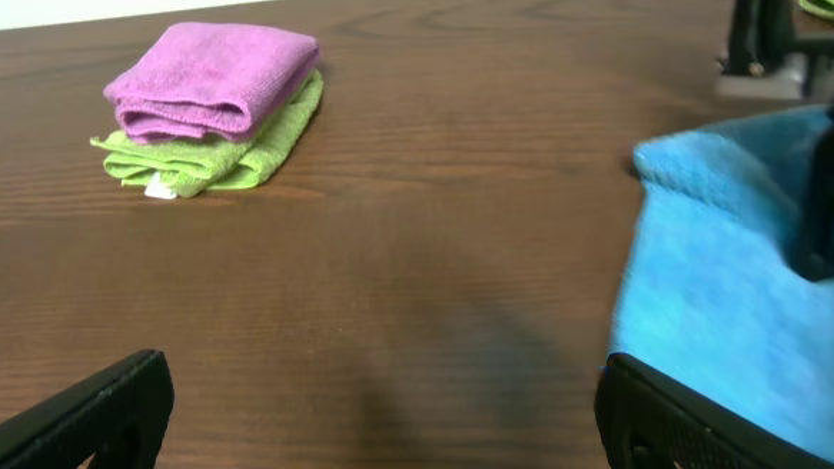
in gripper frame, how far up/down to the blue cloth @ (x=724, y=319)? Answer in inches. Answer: It's 3.0in down in the gripper's frame.
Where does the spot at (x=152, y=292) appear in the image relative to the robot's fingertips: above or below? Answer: The spot at (x=152, y=292) appears above the robot's fingertips in the image.
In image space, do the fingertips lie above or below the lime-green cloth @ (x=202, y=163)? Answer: In the frame, the fingertips are below the lime-green cloth @ (x=202, y=163).
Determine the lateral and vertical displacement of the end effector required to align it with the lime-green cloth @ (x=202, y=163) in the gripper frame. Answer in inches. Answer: Go 4.6in to the left and 1.3in down.
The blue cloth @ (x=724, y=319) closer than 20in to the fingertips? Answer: Yes.
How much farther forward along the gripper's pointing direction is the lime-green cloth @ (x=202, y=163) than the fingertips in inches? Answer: I'd say 8.6in.
